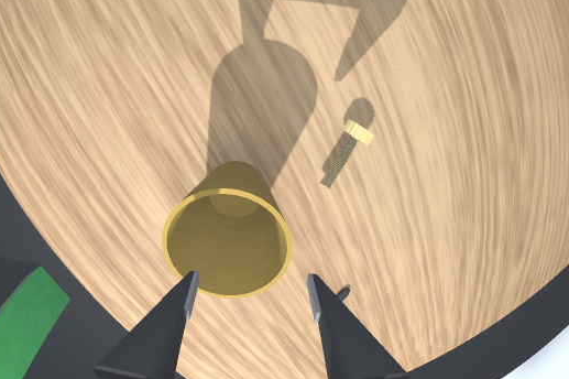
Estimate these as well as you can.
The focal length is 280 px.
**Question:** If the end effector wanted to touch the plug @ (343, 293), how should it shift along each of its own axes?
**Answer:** right by 0.094m, down by 0.112m, forward by 0.102m

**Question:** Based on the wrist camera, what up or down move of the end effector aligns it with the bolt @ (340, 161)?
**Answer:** up by 0.035m

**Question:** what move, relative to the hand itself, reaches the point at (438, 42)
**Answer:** right by 0.158m, up by 0.145m, forward by 0.109m

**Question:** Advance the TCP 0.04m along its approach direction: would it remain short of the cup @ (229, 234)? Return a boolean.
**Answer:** true

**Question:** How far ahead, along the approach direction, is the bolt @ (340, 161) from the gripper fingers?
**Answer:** 0.093m

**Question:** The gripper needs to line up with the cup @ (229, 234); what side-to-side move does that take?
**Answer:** left by 0.021m

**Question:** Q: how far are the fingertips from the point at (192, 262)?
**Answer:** 0.055m

